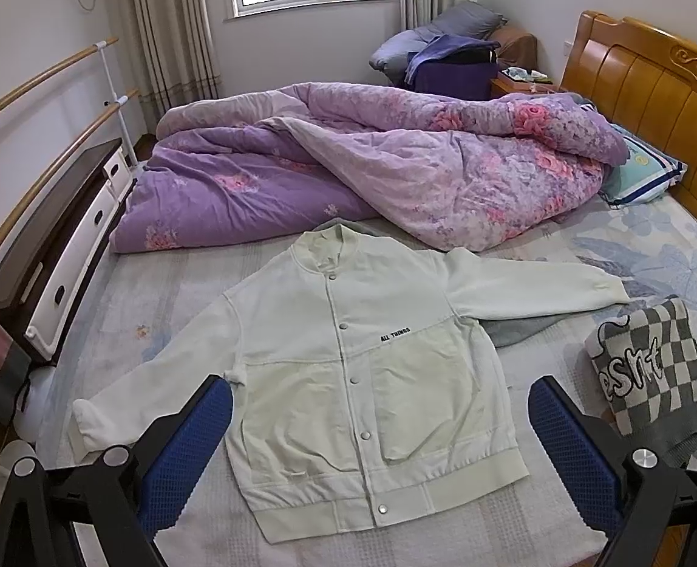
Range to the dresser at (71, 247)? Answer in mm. 1565
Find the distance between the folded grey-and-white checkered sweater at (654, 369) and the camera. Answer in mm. 539
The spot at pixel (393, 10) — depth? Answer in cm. 264.3
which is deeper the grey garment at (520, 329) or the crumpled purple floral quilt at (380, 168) crumpled purple floral quilt
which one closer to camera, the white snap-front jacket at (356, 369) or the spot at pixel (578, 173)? white snap-front jacket at (356, 369)
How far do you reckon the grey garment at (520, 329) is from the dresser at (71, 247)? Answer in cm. 207.5
